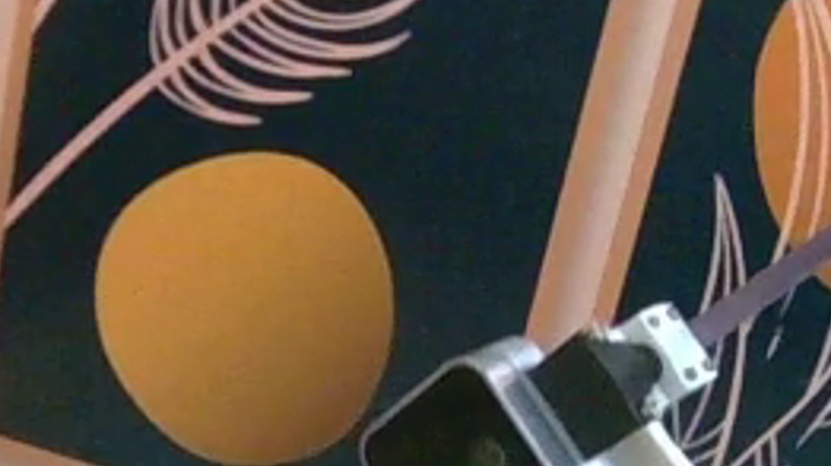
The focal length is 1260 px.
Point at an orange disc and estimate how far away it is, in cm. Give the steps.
Pixel: (242, 312)
Edge pixels: (96, 310), (394, 310)
Size in pixels = 394 − 96 = 298 px
Physical size ≈ 17.6 cm
Depth = focal length × physical size / size in pixels = 1260 × 17.6 / 298 = 74.4 cm
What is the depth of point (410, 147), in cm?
66.0
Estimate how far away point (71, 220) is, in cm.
72.6
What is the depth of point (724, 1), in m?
0.601
